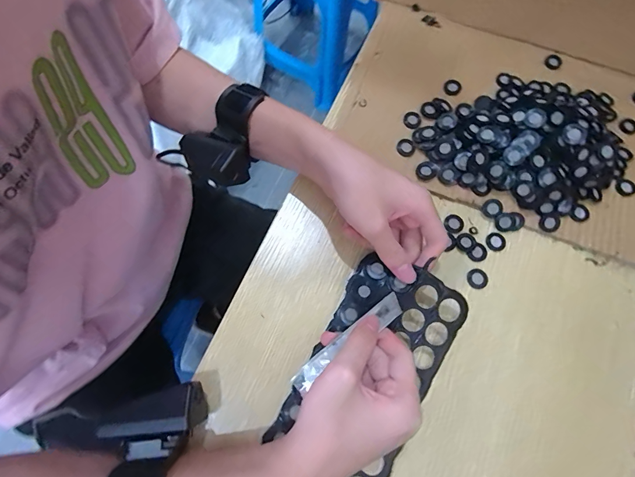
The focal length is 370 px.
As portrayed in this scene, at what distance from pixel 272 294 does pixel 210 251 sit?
0.837ft

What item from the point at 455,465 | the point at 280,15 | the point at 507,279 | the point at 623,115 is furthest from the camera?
the point at 280,15

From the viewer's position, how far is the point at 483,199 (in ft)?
1.177

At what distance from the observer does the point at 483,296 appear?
13.17 inches

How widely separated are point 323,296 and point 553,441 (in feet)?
0.730

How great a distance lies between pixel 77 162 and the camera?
0.968 ft

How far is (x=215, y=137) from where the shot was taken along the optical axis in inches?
12.87

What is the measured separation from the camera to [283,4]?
1.370 m

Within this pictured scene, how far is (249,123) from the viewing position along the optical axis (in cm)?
32.4

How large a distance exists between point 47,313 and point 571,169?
19.53 inches

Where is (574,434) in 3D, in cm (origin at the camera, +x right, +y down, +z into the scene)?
(21.2, 16.2, 30.3)

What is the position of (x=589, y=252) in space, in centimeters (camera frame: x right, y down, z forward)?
(26.4, 1.3, 35.5)

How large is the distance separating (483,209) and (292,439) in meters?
0.269

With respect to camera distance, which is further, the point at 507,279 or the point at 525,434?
the point at 507,279

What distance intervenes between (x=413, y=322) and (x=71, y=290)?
31.4cm

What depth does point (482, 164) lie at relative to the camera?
0.351 m

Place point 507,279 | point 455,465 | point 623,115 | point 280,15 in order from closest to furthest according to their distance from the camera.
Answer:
point 455,465 → point 507,279 → point 623,115 → point 280,15

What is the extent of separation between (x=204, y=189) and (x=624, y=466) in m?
0.557

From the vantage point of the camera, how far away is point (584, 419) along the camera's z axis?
308 millimetres

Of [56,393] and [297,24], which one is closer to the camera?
[56,393]

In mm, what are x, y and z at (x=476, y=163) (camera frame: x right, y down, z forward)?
(153, -72, 351)

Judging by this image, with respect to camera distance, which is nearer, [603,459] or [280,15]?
[603,459]

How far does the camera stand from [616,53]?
41.5cm
